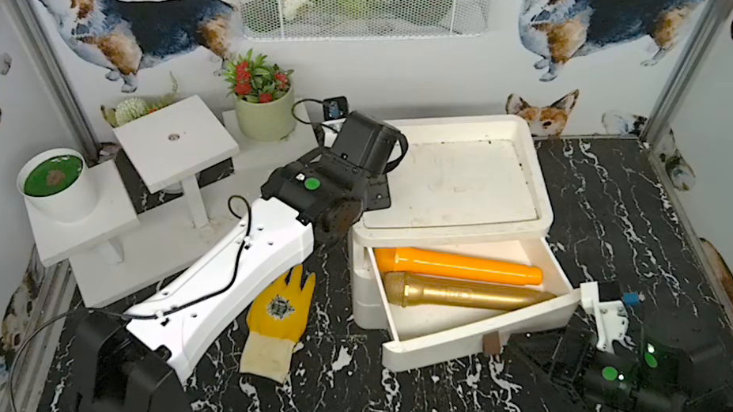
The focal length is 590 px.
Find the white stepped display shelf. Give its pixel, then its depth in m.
(104, 250), 1.005 m
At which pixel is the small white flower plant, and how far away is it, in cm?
(128, 109), 106.9 cm
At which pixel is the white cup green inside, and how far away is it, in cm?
(59, 182), 86.9 cm
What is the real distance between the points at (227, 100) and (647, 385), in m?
0.712
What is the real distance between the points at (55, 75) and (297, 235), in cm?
78.2
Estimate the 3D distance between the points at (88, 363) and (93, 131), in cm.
86.6
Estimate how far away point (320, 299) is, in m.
1.010
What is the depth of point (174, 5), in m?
1.040
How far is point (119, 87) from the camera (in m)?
1.158
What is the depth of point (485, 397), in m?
0.897
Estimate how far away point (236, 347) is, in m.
0.949
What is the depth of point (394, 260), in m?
0.811
